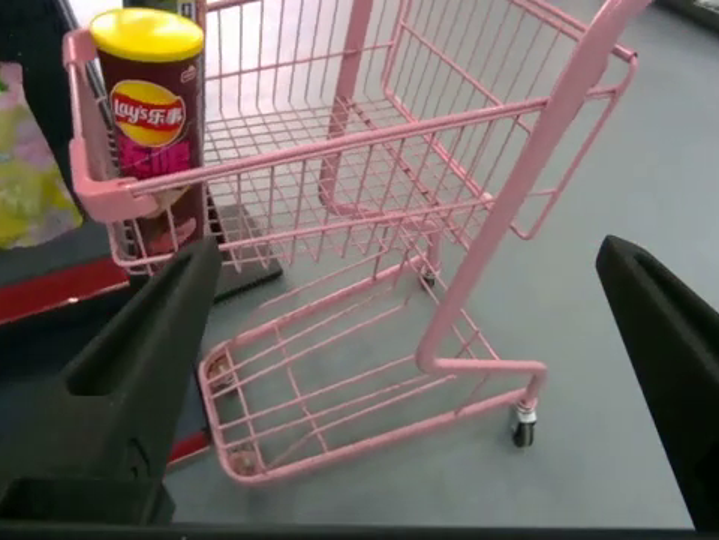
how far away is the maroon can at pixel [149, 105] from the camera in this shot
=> 13.1 inches
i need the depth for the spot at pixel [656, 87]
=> 78.1 inches
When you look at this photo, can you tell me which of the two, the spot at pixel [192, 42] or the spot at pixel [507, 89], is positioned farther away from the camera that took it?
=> The spot at pixel [507, 89]
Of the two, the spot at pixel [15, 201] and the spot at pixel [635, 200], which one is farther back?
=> The spot at pixel [635, 200]
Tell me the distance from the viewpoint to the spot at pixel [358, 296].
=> 45.7 inches
